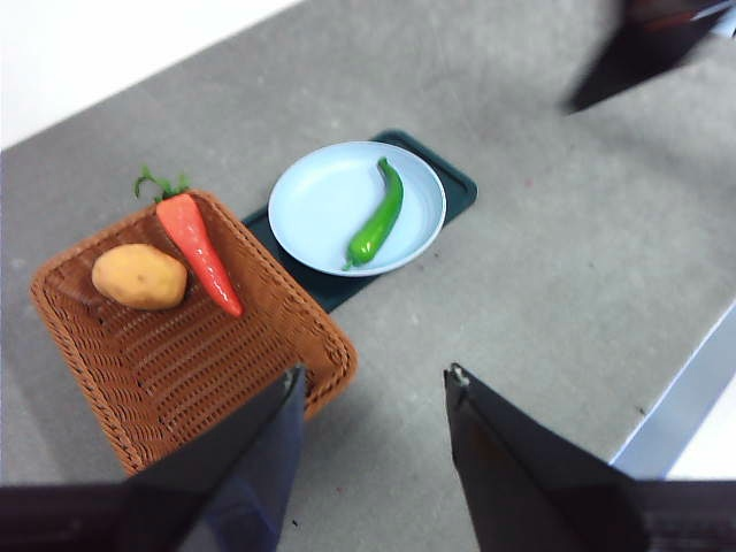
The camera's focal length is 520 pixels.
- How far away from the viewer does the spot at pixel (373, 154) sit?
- approximately 65.6 cm
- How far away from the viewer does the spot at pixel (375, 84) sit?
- approximately 74.5 cm
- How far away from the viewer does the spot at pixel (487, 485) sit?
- approximately 10.1 cm
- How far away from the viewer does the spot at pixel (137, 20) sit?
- approximately 70.1 cm
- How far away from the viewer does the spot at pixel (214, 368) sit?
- approximately 49.6 cm
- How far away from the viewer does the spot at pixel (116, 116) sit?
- approximately 72.3 cm
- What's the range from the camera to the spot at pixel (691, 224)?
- approximately 58.9 cm
